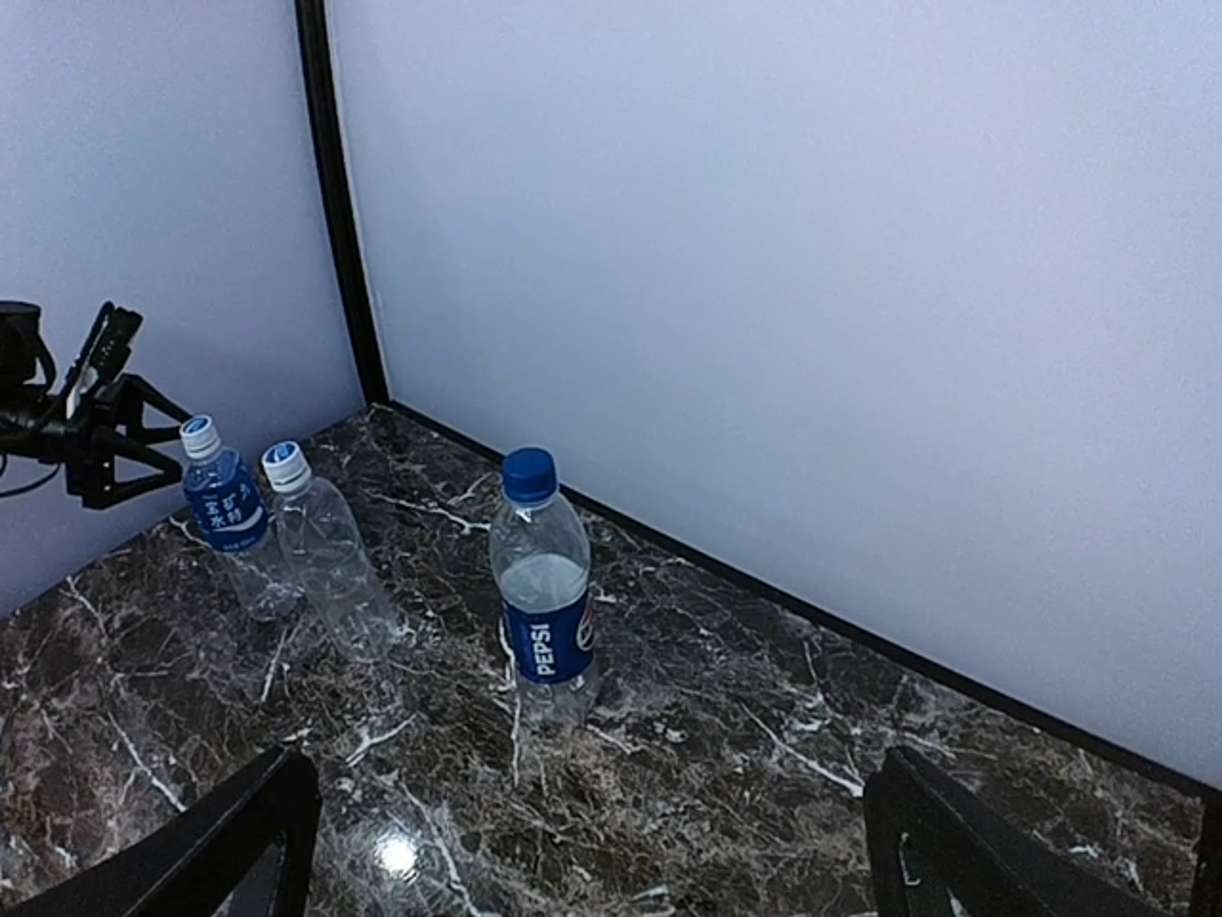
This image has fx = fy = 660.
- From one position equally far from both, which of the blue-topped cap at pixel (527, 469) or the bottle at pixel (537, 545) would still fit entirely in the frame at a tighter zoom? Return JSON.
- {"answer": "the blue-topped cap"}
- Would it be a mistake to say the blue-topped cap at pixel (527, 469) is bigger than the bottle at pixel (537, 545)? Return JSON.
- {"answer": "yes"}
